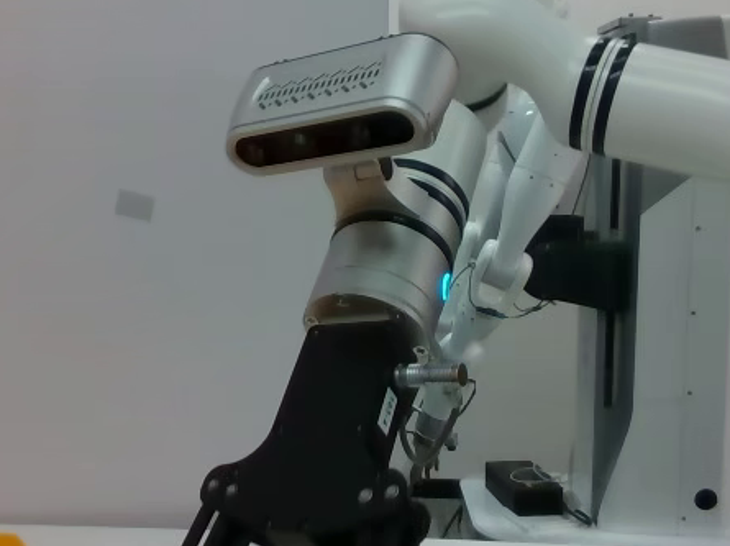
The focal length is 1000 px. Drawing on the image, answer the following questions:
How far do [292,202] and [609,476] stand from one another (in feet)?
4.909

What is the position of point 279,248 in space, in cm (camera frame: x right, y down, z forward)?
(-6.9, -2.0, 80.2)

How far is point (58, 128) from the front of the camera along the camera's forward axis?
78.3cm

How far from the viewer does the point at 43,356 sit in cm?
80.9

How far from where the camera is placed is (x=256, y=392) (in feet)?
2.681

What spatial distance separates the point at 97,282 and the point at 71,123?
13.0 centimetres

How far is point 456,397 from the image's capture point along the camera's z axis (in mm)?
2027

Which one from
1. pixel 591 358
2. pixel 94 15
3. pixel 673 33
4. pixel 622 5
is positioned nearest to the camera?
pixel 94 15

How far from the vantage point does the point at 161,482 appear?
2.706ft

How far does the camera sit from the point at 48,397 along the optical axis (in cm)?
81.4

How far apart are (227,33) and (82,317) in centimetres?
25.8

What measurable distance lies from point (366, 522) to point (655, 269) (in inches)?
67.51

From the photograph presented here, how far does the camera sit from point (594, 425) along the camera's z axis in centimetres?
213.4

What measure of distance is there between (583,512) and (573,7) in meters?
1.191

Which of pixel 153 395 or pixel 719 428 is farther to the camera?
pixel 719 428

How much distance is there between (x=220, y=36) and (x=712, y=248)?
1468 millimetres

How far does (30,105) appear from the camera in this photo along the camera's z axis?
2.558ft

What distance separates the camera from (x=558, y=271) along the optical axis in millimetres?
2042

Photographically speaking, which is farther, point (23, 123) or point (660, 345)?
point (660, 345)

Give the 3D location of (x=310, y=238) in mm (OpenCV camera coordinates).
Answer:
(-43, -28, 801)

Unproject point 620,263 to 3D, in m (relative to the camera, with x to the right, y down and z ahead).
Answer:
(0.507, -0.020, 2.041)

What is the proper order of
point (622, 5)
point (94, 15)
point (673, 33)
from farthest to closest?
point (622, 5) > point (673, 33) > point (94, 15)

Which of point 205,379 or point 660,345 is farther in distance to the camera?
point 660,345
